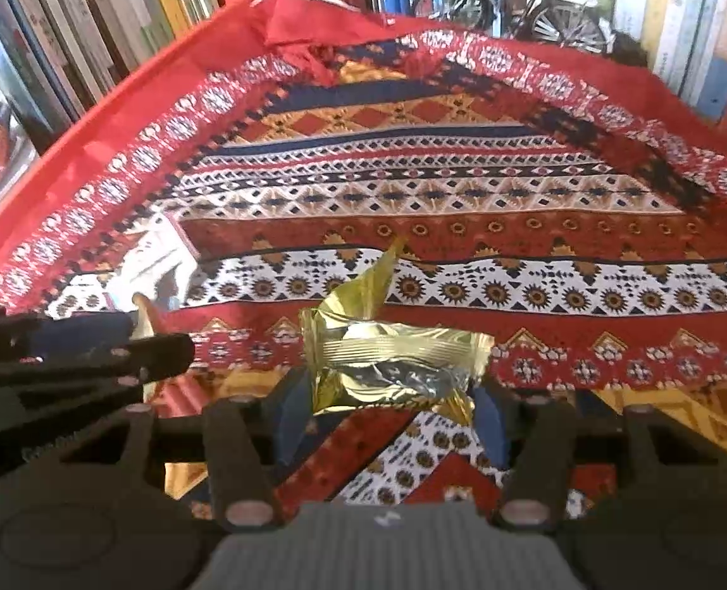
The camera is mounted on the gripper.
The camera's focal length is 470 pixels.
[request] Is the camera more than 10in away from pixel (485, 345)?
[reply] No.
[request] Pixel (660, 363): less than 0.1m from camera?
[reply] No.
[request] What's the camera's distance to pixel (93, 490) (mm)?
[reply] Approx. 58mm.
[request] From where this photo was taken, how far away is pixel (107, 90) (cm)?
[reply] Approx. 44.1cm.
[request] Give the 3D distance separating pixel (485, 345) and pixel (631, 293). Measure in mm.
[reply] Approx. 159mm.
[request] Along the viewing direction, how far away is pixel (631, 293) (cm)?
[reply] Approx. 24.0cm.
